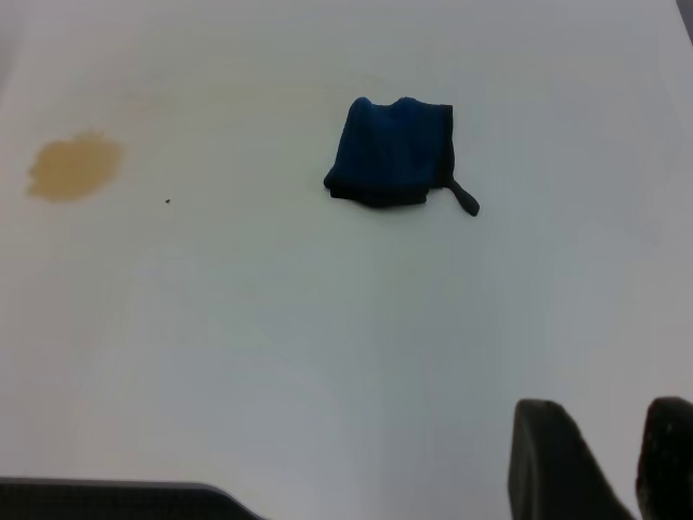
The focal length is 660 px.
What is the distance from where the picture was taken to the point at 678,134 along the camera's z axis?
2.061ft

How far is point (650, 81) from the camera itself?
66.6 cm

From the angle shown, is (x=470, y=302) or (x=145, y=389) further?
(x=470, y=302)

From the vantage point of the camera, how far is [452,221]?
57.5 cm

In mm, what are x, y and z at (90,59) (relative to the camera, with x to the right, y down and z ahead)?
(-258, -214, 686)

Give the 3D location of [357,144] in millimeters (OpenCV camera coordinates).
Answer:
(16, -112, 606)

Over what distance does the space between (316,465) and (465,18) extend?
0.504 meters

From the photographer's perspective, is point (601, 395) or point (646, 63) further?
point (646, 63)

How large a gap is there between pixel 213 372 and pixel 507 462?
223 millimetres

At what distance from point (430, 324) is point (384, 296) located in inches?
1.71

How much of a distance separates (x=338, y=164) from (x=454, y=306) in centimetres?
16.7

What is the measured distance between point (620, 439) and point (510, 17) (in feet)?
1.522

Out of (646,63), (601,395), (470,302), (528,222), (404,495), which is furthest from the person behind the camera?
(646,63)

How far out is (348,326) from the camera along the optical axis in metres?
0.520

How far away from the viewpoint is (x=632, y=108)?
0.646 m

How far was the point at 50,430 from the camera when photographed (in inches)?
18.81

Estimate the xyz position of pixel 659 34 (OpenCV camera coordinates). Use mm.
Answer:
(339, -246, 705)

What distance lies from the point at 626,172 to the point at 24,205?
54.0cm

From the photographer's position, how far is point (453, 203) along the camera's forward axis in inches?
23.07

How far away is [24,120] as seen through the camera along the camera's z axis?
2.101 feet

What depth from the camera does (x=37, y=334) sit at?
1.702 feet

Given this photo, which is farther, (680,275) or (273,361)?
(680,275)

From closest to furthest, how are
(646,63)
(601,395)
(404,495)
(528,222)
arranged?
1. (404,495)
2. (601,395)
3. (528,222)
4. (646,63)
